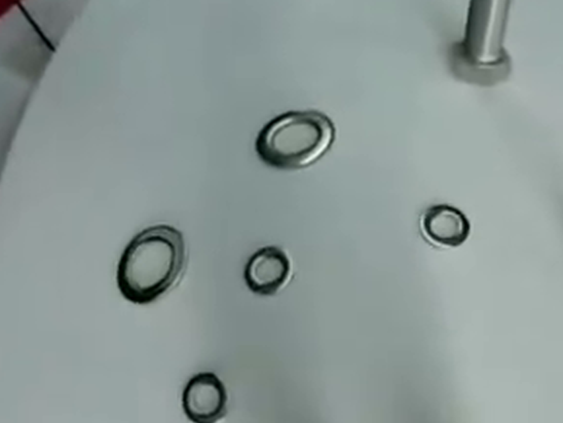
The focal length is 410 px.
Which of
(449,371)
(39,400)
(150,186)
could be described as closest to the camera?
(449,371)

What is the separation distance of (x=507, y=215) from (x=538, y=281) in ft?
0.097

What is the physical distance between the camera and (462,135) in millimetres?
169

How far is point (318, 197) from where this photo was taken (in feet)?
0.544

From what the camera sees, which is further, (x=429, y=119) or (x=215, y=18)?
(x=215, y=18)

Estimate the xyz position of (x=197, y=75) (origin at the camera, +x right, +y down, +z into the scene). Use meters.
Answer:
(-0.052, -0.084, 0.239)

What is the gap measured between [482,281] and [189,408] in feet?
0.369

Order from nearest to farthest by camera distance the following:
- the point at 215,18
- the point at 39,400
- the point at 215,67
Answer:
the point at 39,400, the point at 215,67, the point at 215,18

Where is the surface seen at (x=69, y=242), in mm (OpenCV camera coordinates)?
(-108, 9, 192)

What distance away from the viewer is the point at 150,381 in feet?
0.461

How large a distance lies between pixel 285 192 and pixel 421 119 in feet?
0.228

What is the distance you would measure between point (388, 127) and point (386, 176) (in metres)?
0.029

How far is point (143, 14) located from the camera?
32.7 centimetres

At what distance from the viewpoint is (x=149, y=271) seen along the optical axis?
0.167 m

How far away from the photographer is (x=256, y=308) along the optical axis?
0.145 m

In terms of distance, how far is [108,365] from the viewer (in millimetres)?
149

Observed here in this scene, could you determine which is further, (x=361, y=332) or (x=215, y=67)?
(x=215, y=67)

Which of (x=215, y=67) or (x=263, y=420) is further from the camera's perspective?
(x=215, y=67)

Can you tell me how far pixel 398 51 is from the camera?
8.34 inches

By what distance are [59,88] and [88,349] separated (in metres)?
0.235

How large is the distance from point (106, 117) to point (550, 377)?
10.49 inches

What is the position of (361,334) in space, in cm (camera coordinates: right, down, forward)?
(2.6, 4.0, 13.1)

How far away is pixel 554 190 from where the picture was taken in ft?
0.474
